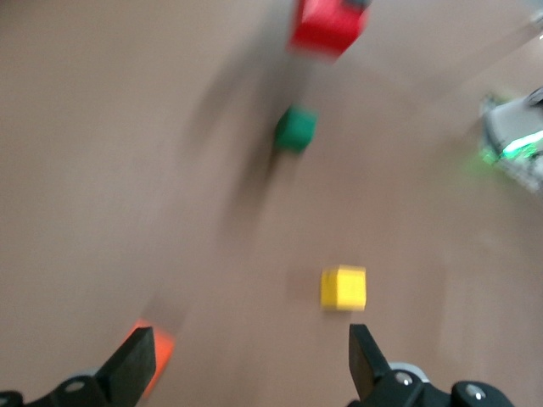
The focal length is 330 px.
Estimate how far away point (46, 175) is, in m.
0.408
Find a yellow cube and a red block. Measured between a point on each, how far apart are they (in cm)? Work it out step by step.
Yellow cube: at (342, 281), depth ~ 47.4 cm
Red block: at (328, 25), depth ~ 38.8 cm
Offset across the image ~ 32.5 cm
Depth offset = 47.4 - 38.8 = 8.6 cm
Distance = sqrt(offset across the image**2 + depth offset**2) = sqrt(32.5**2 + 8.6**2) = 33.6 cm
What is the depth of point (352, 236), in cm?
56.6
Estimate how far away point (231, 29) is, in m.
0.593
